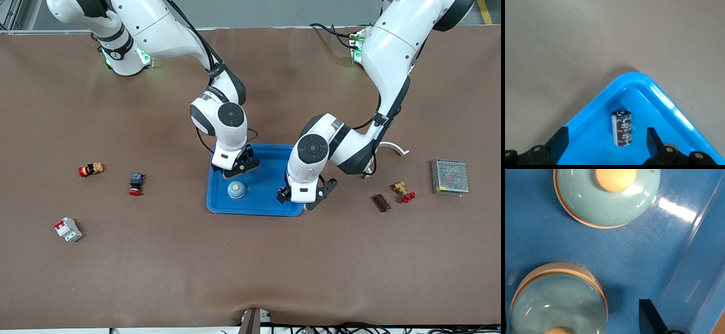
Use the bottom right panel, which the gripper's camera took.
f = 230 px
Prompt: How far are you from the bell near column 558, row 310? Measure from the fingertips.
Options: 4.5cm | 2.5cm
Response: 4.5cm

